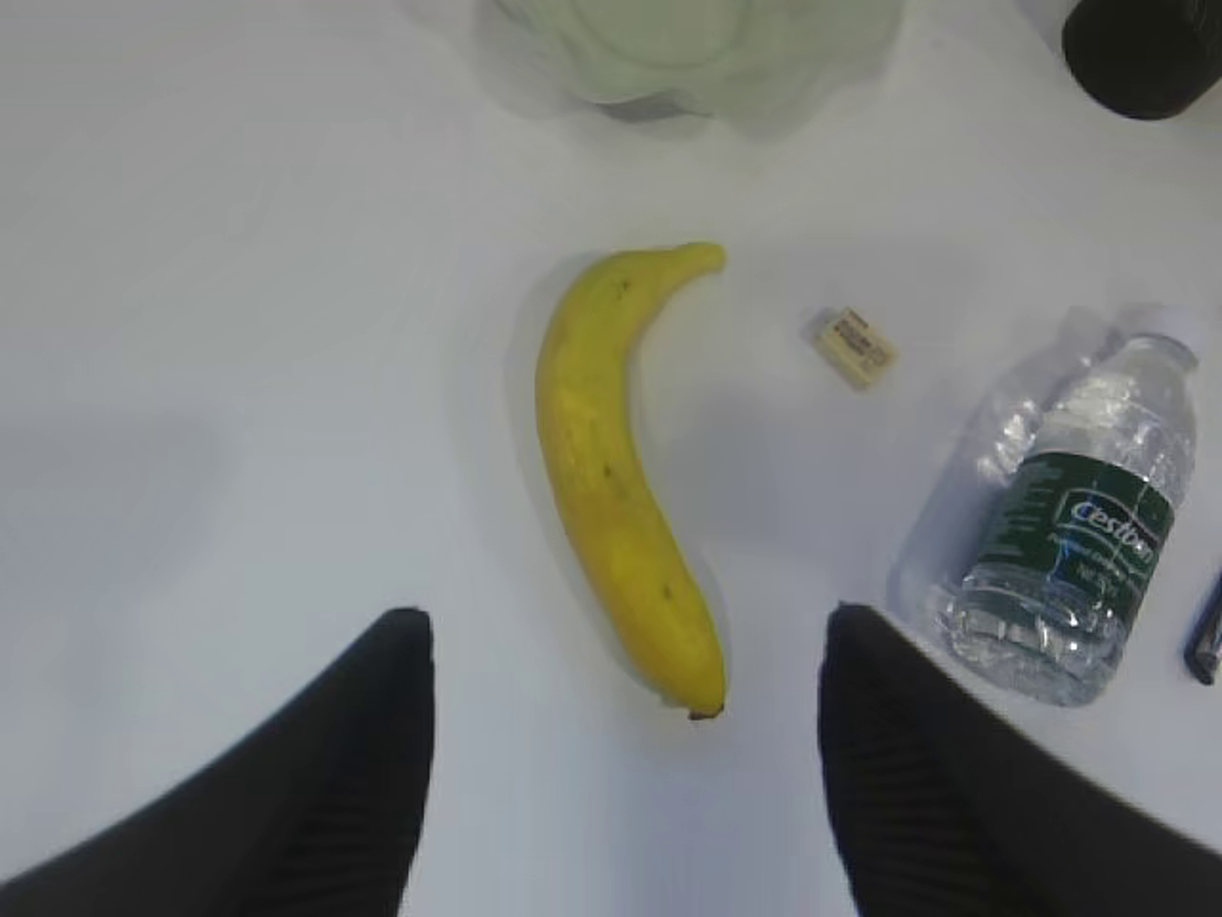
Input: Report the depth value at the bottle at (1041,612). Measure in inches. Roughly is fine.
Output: Maybe 13 in.
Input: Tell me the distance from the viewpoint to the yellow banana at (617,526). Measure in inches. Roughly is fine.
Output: 13 in from the camera.
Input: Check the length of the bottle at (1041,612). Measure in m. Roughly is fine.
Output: 0.17 m, roughly.
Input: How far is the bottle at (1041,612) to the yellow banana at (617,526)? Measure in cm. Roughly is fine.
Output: Roughly 15 cm in a straight line.
